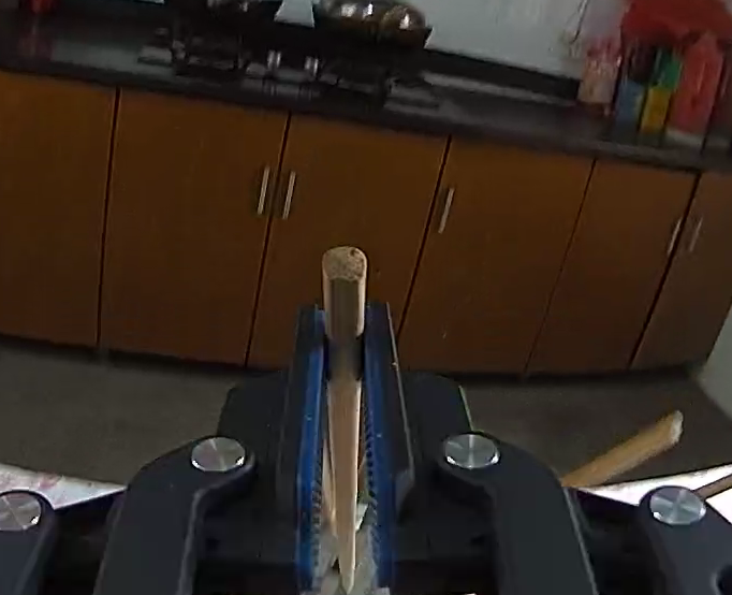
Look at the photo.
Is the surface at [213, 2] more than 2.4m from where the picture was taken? no
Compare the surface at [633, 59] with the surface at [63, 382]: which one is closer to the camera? surface at [63, 382]
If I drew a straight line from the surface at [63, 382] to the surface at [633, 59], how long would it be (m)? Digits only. 1.99
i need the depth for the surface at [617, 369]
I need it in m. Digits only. 2.02
